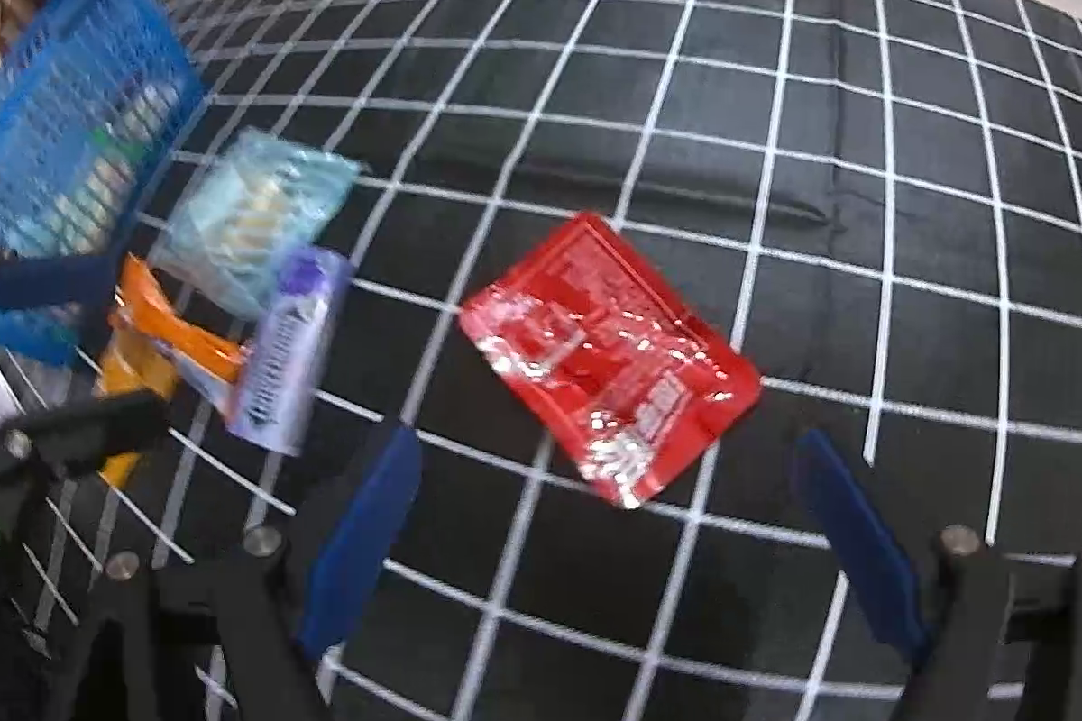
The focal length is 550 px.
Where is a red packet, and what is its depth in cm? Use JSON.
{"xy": [634, 387], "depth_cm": 16.7}
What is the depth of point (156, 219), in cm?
23.9
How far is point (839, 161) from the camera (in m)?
0.201
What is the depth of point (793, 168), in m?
0.202
